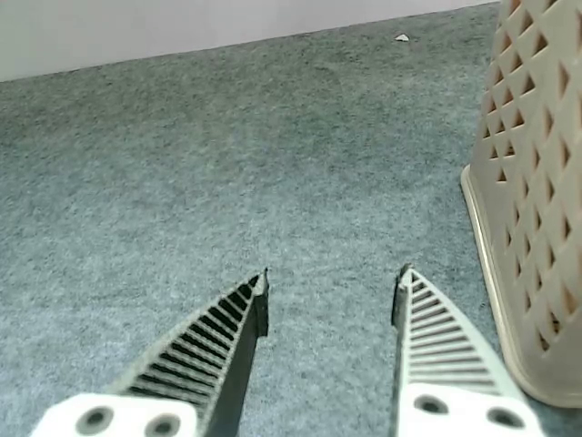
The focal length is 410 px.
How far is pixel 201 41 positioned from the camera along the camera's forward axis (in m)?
0.42

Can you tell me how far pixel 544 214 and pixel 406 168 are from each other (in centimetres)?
12.7

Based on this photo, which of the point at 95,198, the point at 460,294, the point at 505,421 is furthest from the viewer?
the point at 95,198

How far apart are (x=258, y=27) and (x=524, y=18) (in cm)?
30.9

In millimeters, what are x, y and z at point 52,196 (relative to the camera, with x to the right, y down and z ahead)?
(-178, -16, 308)

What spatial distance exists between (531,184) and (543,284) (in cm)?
3.6

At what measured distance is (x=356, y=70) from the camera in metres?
0.35

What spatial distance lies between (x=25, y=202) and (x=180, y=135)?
12.5 cm

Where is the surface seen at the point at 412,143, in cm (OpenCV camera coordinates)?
(8.3, -5.1, 28.0)

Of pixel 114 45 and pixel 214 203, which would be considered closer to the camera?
pixel 214 203

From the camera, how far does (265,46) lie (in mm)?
403

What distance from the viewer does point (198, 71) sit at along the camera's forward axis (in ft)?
1.29

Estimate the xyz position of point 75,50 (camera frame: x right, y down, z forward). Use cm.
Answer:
(-22.6, -17.6, 43.3)

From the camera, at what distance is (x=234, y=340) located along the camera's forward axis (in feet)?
0.33

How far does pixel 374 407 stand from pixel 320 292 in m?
0.06

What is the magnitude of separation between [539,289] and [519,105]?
0.07m

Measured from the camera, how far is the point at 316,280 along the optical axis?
8.75 inches

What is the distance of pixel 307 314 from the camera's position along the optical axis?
210mm

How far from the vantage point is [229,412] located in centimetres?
9.1

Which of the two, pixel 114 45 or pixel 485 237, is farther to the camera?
pixel 114 45

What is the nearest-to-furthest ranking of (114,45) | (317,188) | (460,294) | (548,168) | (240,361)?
(240,361) → (548,168) → (460,294) → (317,188) → (114,45)

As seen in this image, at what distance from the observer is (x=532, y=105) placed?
0.15 m

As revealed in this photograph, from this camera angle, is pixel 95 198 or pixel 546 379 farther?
pixel 95 198
